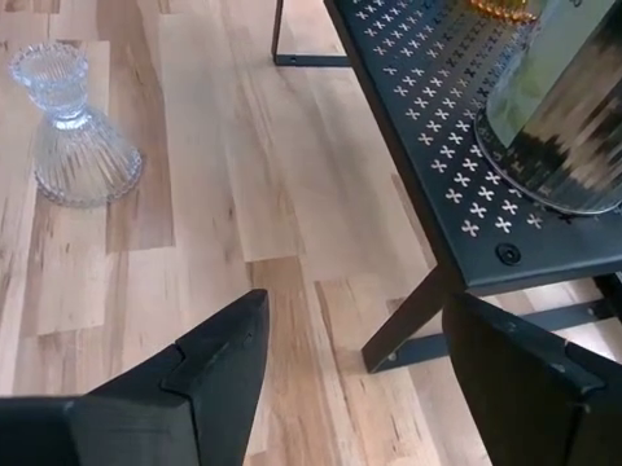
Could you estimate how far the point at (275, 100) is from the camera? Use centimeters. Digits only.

39.2

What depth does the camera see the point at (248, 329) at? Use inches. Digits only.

3.2

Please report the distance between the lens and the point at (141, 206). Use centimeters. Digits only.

30.4

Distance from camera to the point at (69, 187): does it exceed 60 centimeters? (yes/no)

no

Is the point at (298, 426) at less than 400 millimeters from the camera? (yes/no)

yes

